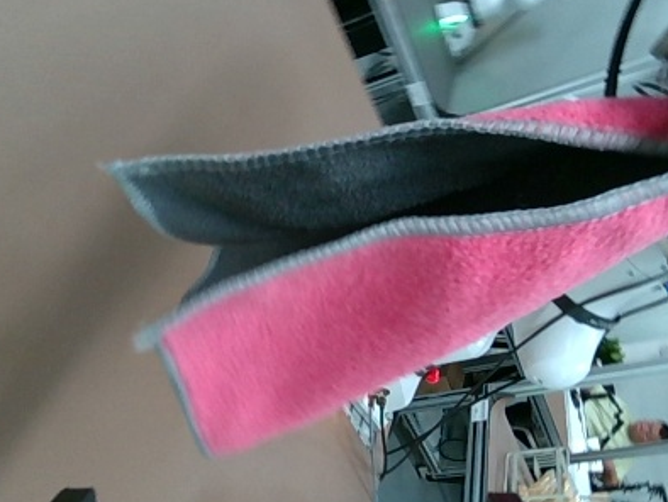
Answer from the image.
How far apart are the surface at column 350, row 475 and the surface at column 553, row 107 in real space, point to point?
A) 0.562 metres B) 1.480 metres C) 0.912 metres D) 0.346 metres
C
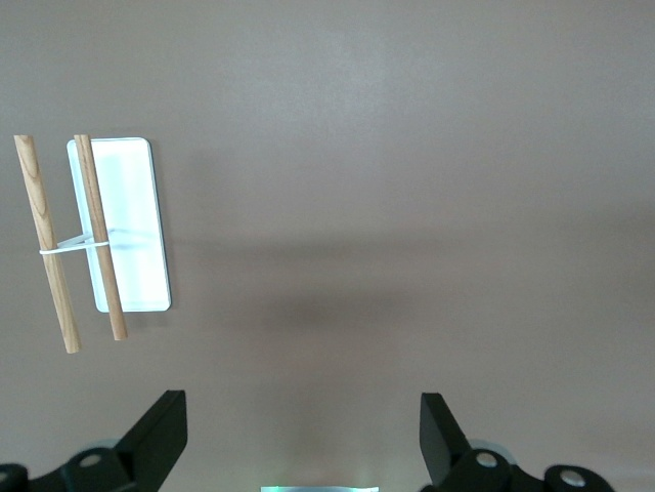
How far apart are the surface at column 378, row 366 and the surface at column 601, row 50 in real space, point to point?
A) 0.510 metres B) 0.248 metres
A
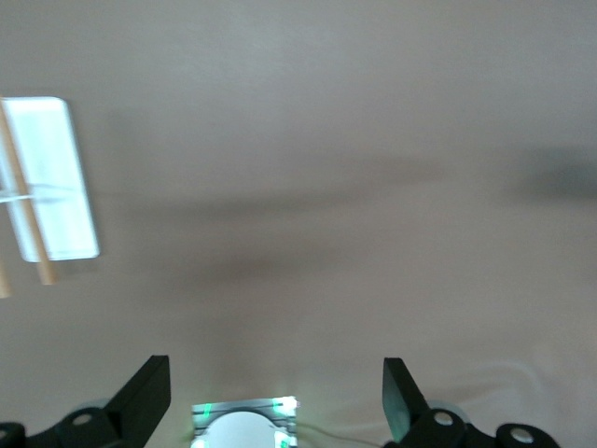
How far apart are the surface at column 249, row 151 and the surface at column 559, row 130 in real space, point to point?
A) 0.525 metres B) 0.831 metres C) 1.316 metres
A
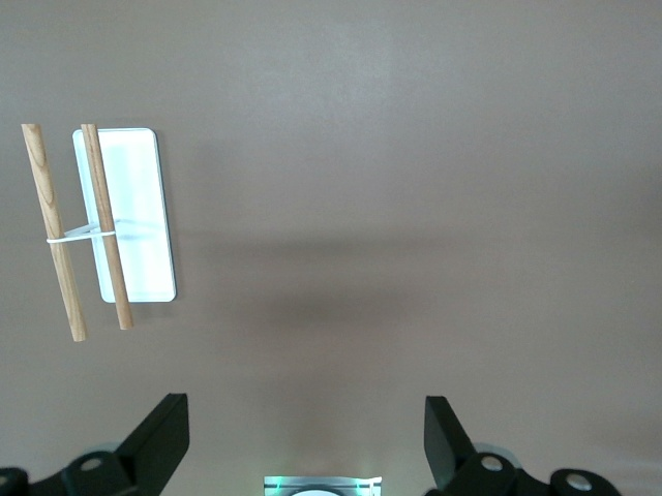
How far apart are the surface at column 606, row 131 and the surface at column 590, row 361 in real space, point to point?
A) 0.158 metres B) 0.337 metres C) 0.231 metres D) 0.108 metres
B
